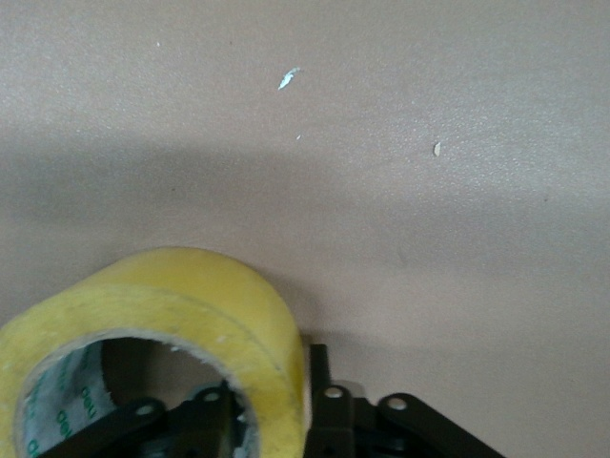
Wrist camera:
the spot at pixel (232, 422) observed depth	12.1 cm.
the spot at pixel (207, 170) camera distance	14.5 cm.
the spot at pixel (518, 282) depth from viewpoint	15.4 cm.
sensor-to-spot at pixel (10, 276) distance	15.5 cm.
